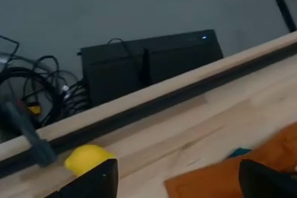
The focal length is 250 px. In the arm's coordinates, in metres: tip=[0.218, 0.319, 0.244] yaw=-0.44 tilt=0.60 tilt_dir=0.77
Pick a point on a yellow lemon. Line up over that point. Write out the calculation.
Yellow lemon: at (88, 157)
Spot straight below the gripper: (124, 179)
Gap right in the image ≈ -0.049 m
Gap up in the image ≈ 0.026 m
Image right, in the arm's axes = (cos(yaw), sin(yaw)) = (cos(-0.44), sin(-0.44)) = (0.905, -0.426)
Image up, in the arm's axes = (-sin(yaw), cos(yaw)) = (0.426, 0.905)
Move = gap right × image right + gap up × image up = -0.049 × (0.905, -0.426) + 0.026 × (0.426, 0.905) = (-0.033, 0.044) m
New position = tip + move = (0.218, 0.319) + (-0.033, 0.044) = (0.185, 0.363) m
Distance to move = √((-0.033)² + 0.044²) = 0.055 m
Lined up before the move (within 0.02 m)? 0.055 ≥ 0.02, so no
